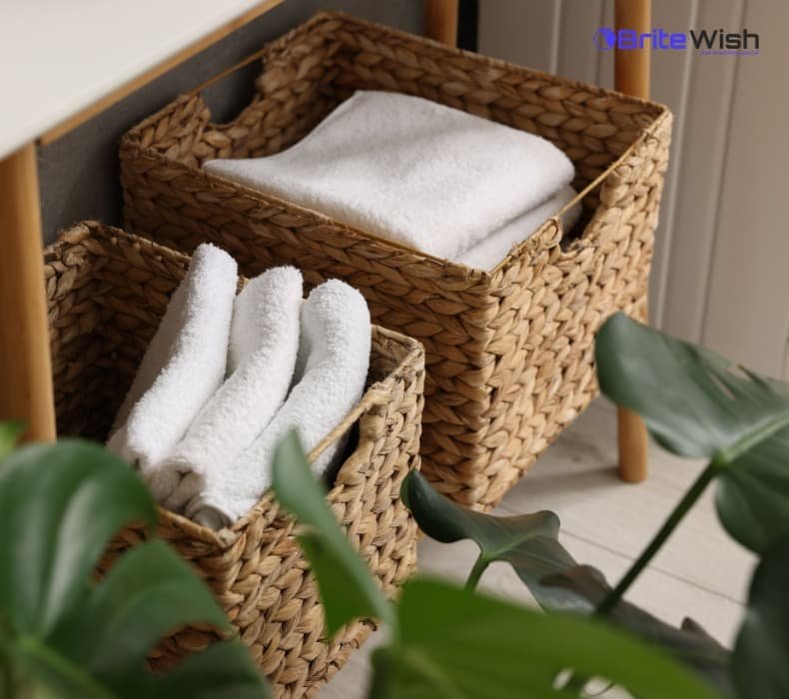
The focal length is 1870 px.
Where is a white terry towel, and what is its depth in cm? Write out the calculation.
Position in the image: (410, 172)
Edges: (207, 163), (569, 181)
Size in pixels = √((569 − 207)² + (181 − 163)²) = 362 px
Real size ≈ 28.2 cm
Distance from the camera = focal length × real size / size in pixels = 1870 × 28.2 / 362 = 145.7 cm
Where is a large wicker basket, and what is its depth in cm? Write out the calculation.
Position in the image: (416, 293)
Edges: (181, 97), (640, 317)
Size in pixels = √((640 − 181)² + (317 − 97)²) = 509 px
Real size ≈ 38.9 cm
Distance from the camera = focal length × real size / size in pixels = 1870 × 38.9 / 509 = 142.9 cm
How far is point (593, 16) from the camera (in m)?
1.66
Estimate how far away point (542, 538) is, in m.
1.11
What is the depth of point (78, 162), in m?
1.42
